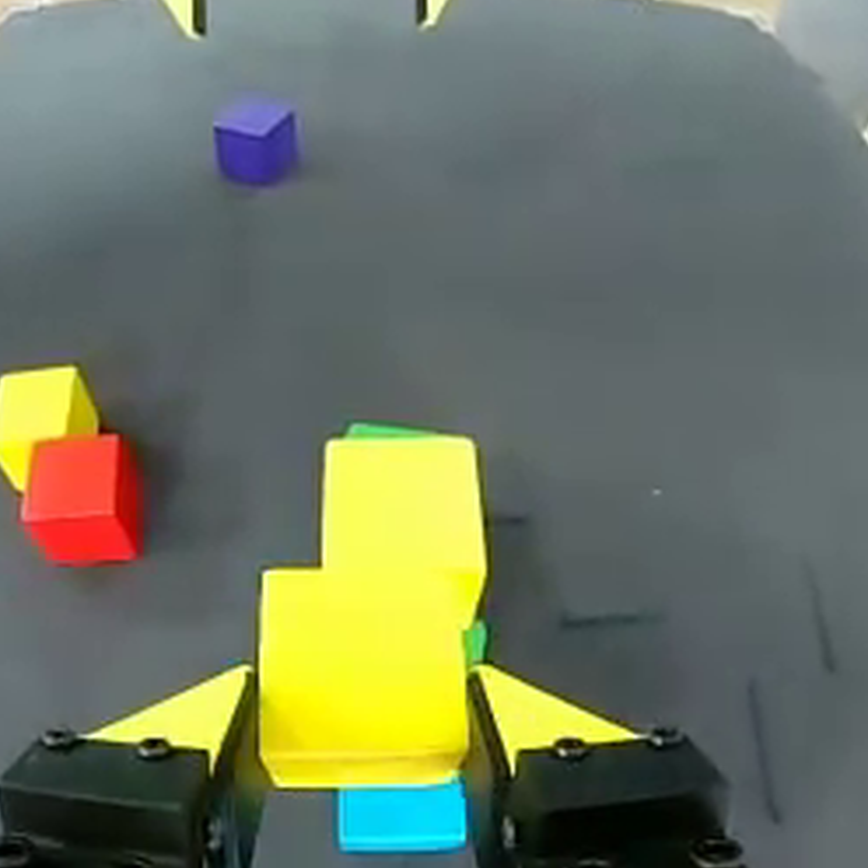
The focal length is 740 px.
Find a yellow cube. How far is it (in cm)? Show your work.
Position in the image: (362, 677)
Edge pixels: (260, 677), (463, 677)
Apparent size = 463 - 260 = 203 px
Physical size ≈ 2.9 cm
Depth = focal length * physical size / apparent size = 740 * 2.9 / 203 = 10.6 cm
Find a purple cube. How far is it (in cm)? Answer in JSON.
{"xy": [253, 127], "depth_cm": 33.3}
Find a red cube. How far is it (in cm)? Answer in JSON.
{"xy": [82, 488], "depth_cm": 20.8}
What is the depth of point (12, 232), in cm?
33.1
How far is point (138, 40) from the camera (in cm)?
47.0
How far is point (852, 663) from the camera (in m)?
0.20
